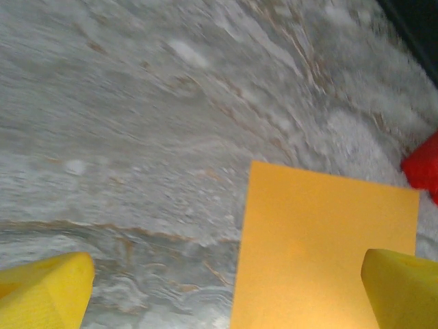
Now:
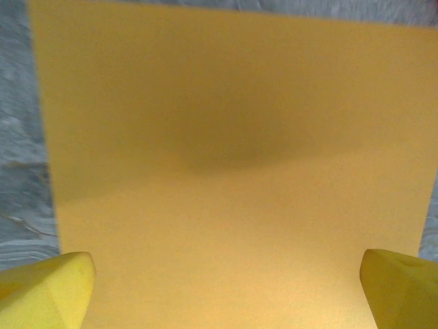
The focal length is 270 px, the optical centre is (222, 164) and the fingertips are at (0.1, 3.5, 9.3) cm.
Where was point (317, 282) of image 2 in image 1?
out of view
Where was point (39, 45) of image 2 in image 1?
[250, 182]
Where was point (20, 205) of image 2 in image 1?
[220, 264]
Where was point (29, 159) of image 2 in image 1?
[232, 237]
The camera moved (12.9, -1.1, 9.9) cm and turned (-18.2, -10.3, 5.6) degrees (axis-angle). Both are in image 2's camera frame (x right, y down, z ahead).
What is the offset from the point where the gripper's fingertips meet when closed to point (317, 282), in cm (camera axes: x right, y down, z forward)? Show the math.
Same point in image 1: out of view, so can't triangulate
Estimated depth ≈ 15.4 cm
Right of the camera = (x − centre x) × depth / focal length = (317 − 222) × 15.4 / 270 = 5.4 cm
Down from the camera = (y − centre y) × depth / focal length = (282 − 164) × 15.4 / 270 = 6.7 cm
Offset = (right, down, depth) − fingertips = (5.4, 6.7, 15.4) − (0.1, 3.5, 9.3) = (5.3, 3.2, 6.1) cm
Would the fingertips close on that exact spot? no
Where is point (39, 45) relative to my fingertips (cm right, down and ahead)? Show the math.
Same point in image 1: (250, 182)
Lens distortion: small
Without the rotation = (250, 182) rotated by (18.2, 10.3, -5.6) degrees = (300, 88)
Parallax in x = 300 − 39 = 261 px
Pixels from centre = 300 − 222 = 78 px
Depth = (focal length × move right − pixels from centre × move ahead) / parallax = (270 × 12.9 − 78 × 9.9) / 261 = (3483 − 772.2) / 261 = 2710.8 / 261 = 10.4 cm
Right of the camera ≈ -7.2 cm
Down from the camera ≈ -4.7 cm
Offset = (right, down, depth) − fingertips = (-7.2, -4.7, 10.4) − (0.1, 3.5, 9.3) = (-7.3, -8.2, 1.1) cm
Would the fingertips close on that exact spot? no
